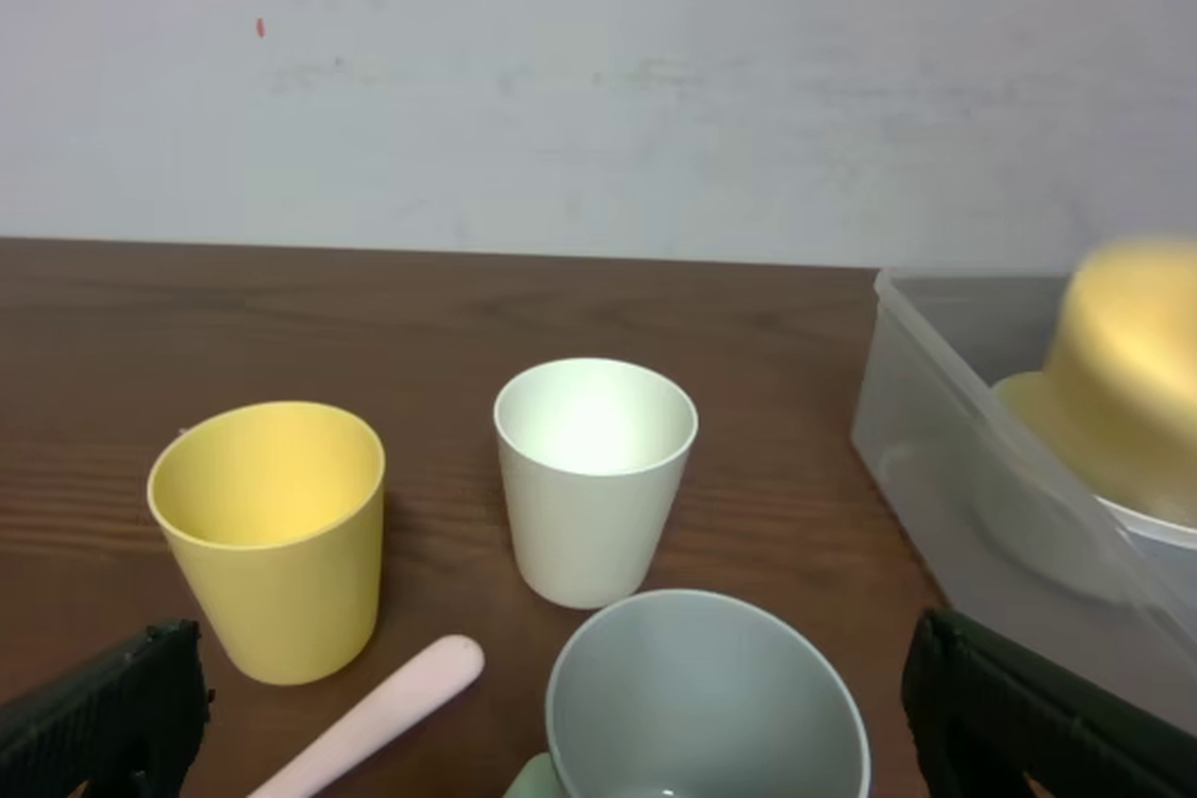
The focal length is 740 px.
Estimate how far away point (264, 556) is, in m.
0.217
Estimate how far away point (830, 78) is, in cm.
51.8
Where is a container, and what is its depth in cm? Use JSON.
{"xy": [1041, 570], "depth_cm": 24.9}
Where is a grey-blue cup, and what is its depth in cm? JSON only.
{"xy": [699, 699], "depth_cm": 21.8}
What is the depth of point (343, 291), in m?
0.540
